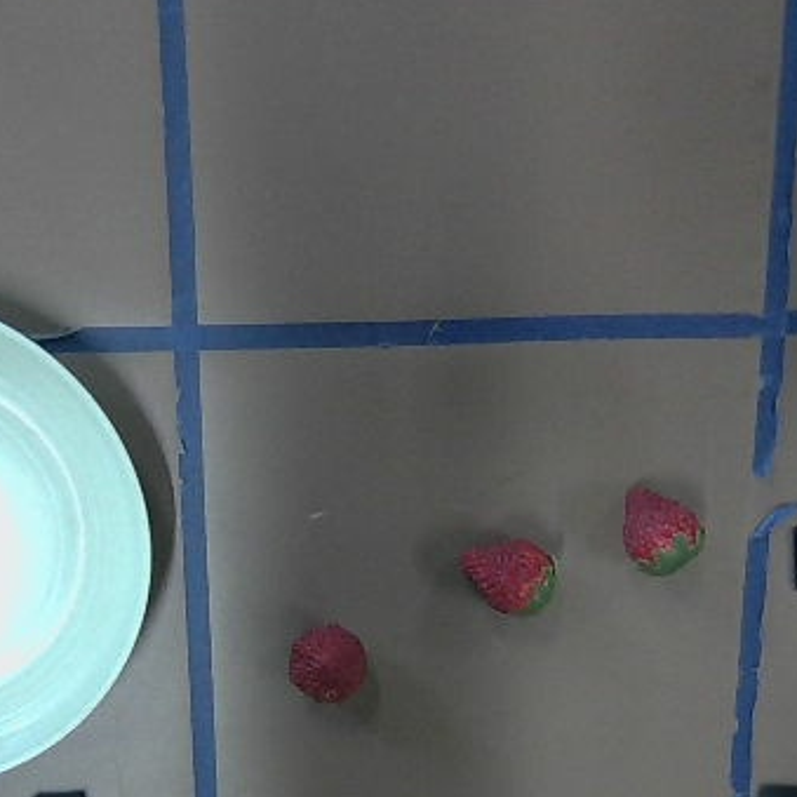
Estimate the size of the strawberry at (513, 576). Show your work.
Actual size: about 3.5 cm
Endpoints: (466, 576), (553, 576)
Apparent size = 553 - 466 = 87 px
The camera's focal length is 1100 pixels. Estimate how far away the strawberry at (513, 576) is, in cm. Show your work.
Distance = focal length * actual size / apparent size = 1100 * 3.5 / 87 = 44.3 cm
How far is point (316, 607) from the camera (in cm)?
46.5
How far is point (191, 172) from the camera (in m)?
0.42
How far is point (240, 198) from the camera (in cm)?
42.5
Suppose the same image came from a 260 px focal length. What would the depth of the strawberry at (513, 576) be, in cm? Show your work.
Distance = focal length * actual size / apparent size = 260 * 3.5 / 87 = 10.5 cm
